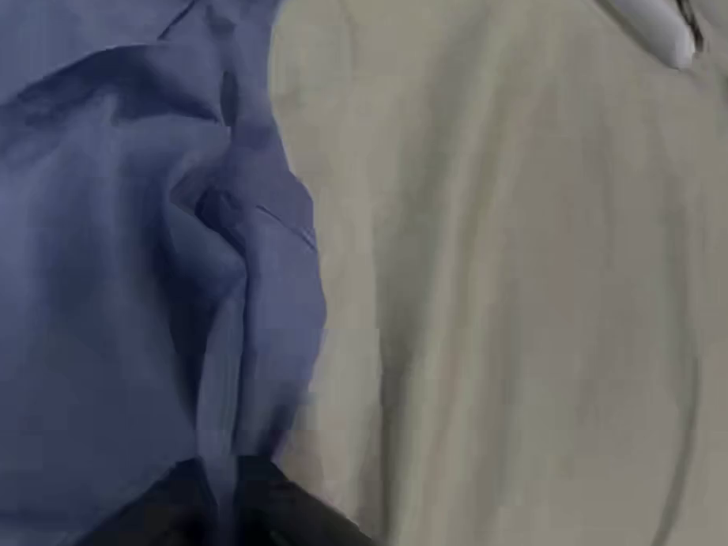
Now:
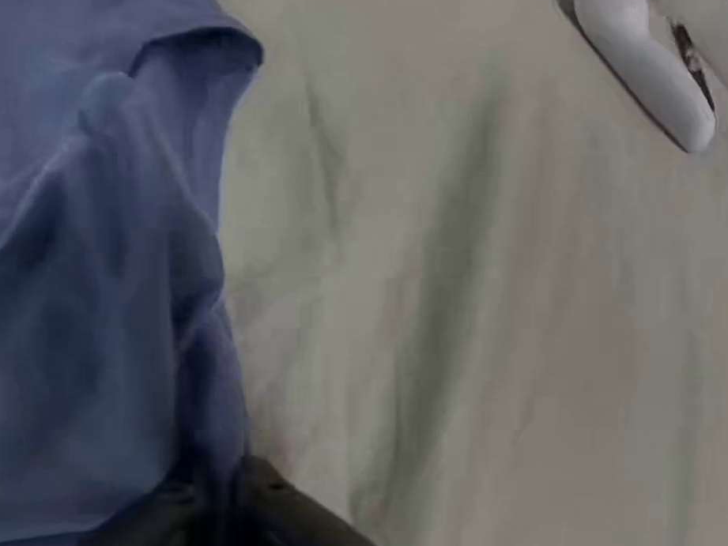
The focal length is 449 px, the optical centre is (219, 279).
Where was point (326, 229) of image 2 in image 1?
[350, 85]
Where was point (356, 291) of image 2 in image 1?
[372, 123]
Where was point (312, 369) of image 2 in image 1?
[338, 168]
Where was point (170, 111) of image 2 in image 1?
[233, 9]
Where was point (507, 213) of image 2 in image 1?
[496, 87]
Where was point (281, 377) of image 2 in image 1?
[314, 172]
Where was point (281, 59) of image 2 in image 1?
out of view
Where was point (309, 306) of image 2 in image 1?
[336, 130]
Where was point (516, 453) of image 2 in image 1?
[507, 246]
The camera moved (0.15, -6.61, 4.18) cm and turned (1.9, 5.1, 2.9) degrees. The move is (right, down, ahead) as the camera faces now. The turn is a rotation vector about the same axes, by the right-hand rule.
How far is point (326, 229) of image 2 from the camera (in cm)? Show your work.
Match in image 1: (350, 85)
Lens distortion: too large to triangulate
Depth by eye ≈ 15.0 cm
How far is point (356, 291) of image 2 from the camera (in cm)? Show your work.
Match in image 1: (372, 123)
Lens distortion: too large to triangulate
Depth by eye ≈ 14.0 cm
